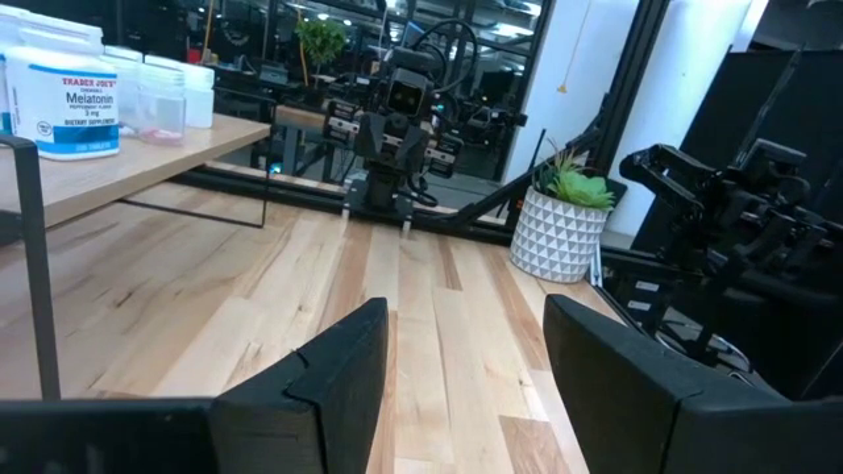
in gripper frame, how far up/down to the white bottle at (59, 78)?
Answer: 0.061 m up
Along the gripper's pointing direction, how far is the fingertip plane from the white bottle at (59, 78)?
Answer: 0.174 m
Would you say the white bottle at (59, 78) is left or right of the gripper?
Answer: left
